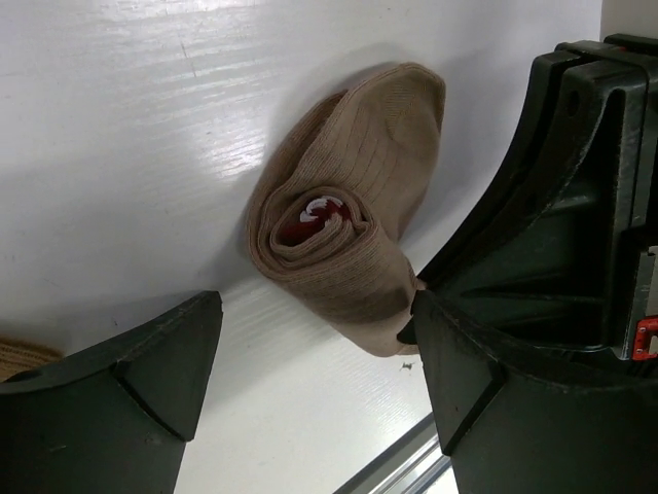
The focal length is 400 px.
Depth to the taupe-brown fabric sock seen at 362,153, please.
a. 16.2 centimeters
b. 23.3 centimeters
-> a
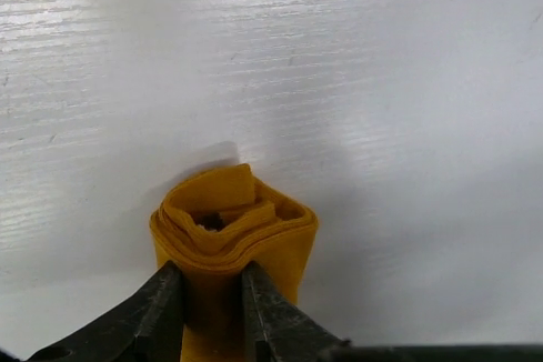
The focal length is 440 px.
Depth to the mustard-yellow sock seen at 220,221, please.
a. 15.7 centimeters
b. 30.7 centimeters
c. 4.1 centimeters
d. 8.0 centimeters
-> a
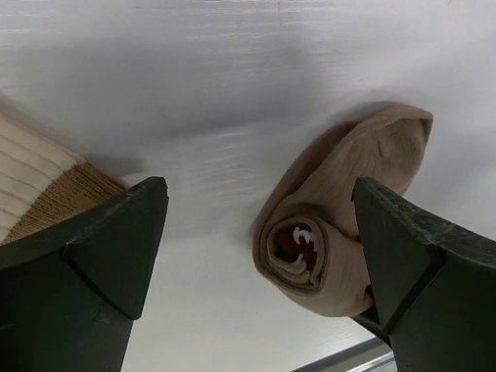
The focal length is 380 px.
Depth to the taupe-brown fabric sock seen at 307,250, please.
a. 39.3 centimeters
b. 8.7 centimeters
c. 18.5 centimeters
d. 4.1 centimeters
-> c
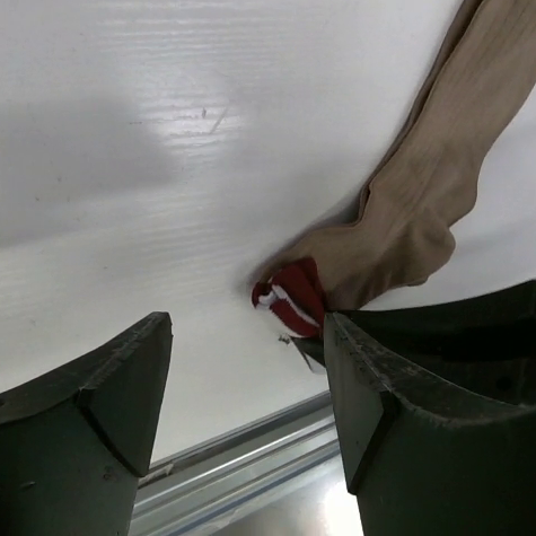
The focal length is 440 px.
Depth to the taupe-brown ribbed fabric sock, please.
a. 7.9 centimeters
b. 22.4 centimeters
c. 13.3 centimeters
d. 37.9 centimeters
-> b
